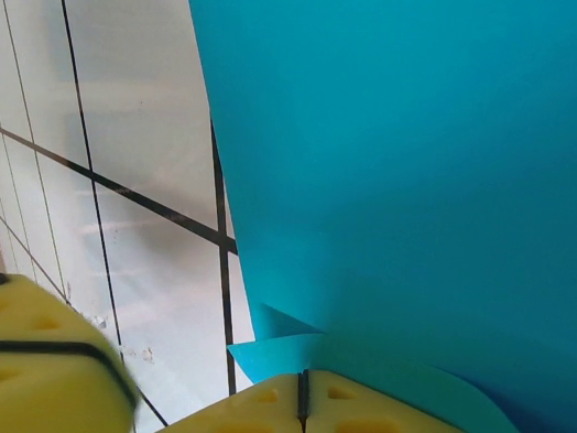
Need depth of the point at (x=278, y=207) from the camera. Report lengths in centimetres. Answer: 9.0
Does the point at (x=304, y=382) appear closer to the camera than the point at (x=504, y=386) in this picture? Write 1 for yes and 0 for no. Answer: 0
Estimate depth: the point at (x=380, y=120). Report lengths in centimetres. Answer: 6.6
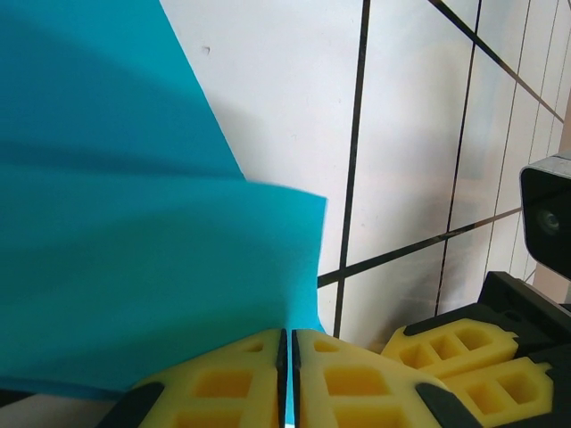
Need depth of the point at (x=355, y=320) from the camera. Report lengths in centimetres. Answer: 13.1
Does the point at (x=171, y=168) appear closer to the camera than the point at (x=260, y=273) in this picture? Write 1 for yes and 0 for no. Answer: 1
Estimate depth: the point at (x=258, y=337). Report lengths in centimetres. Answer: 8.3
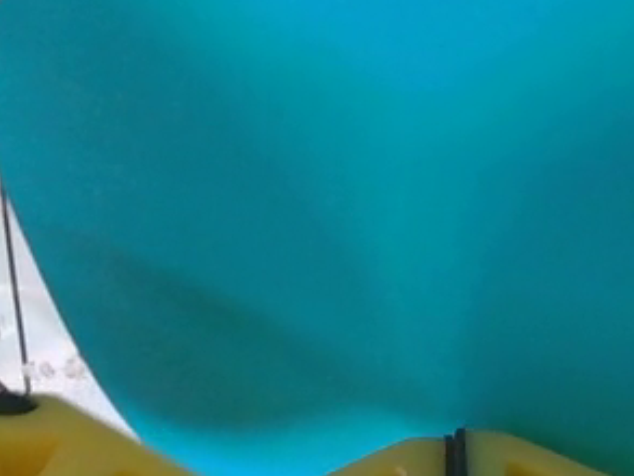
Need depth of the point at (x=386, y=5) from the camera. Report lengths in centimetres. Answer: 9.6
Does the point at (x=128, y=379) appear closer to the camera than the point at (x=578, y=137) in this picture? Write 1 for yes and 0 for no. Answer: 0
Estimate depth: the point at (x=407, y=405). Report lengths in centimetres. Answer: 11.0
